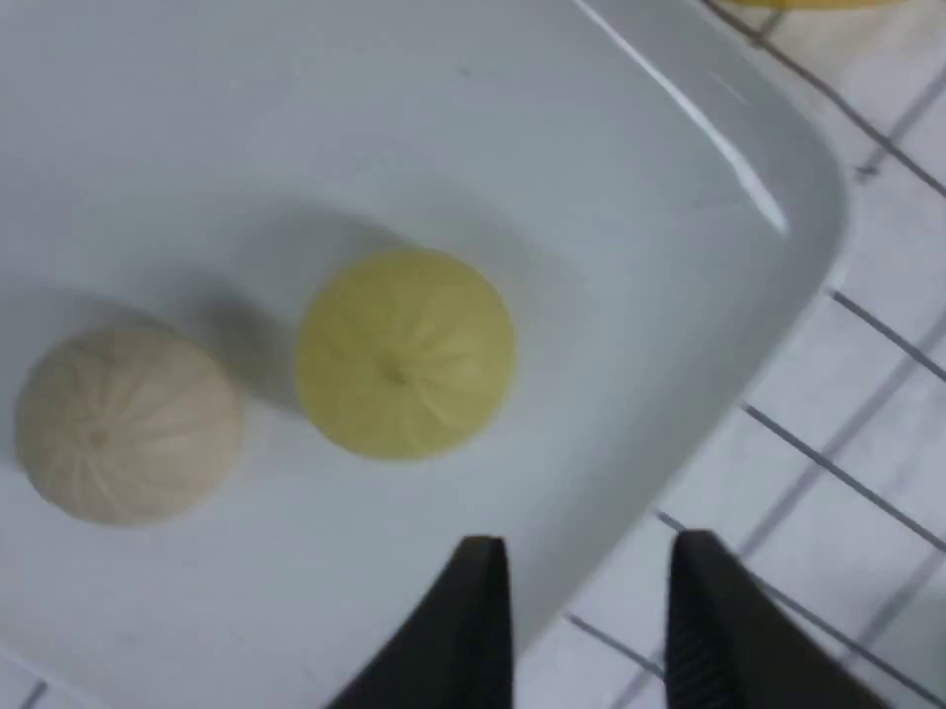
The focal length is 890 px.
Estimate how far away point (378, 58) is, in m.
0.234
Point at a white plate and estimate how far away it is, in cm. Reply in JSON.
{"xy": [489, 118], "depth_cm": 23.7}
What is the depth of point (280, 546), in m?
0.255
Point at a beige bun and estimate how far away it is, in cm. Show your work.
Position in the image: (127, 420)
Endpoints: (51, 348), (202, 499)
Span in the image = √((202 − 51)² + (499 − 348)²) = 214 px
True span ≈ 5.1 cm
Distance = focal length × true span / span in the image = 890 × 5.1 / 214 = 21.2 cm
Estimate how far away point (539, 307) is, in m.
0.246
